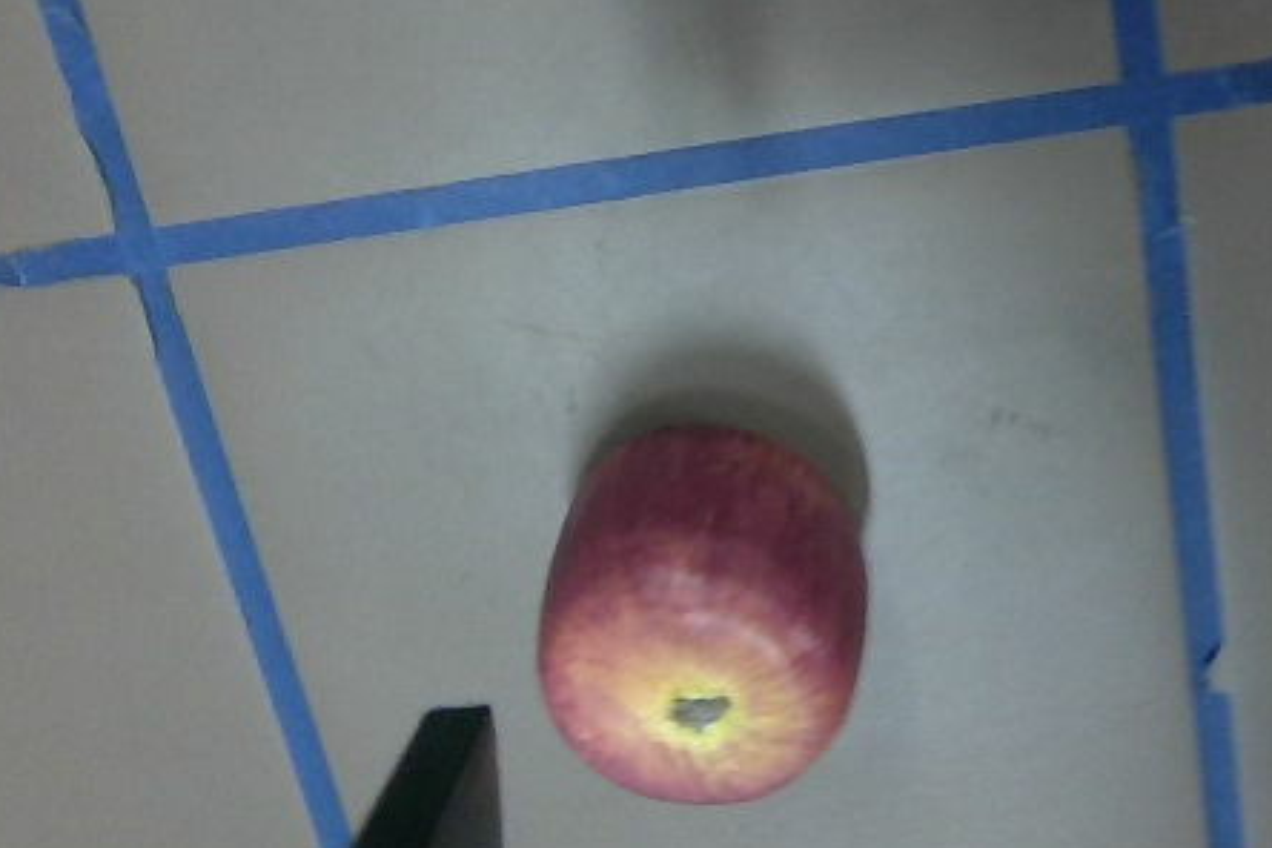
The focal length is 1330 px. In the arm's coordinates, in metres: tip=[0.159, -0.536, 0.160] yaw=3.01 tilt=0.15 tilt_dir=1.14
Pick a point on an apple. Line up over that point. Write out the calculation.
Apple: at (706, 597)
Where the gripper would land: (877, 318)
Error right in the image: about -0.036 m
Error up in the image: about -0.039 m
Image right, in the arm's axes = (cos(yaw), sin(yaw)) = (cos(3.01), sin(3.01)) = (-0.991, 0.131)
Image up, in the arm's axes = (-sin(yaw), cos(yaw)) = (-0.131, -0.991)
Move = error right * image right + error up * image up = -0.036 * (-0.991, 0.131) + (-0.039) * (-0.131, -0.991) = (0.041, 0.034) m
Goal = tip + move = (0.159, -0.536) + (0.041, 0.034) = (0.200, -0.502) m
Length of the move = sqrt(0.041^2 + 0.034^2) = 0.053 m
Lined up before the move (within 0.02 m)? 0.053 >= 0.02, so no
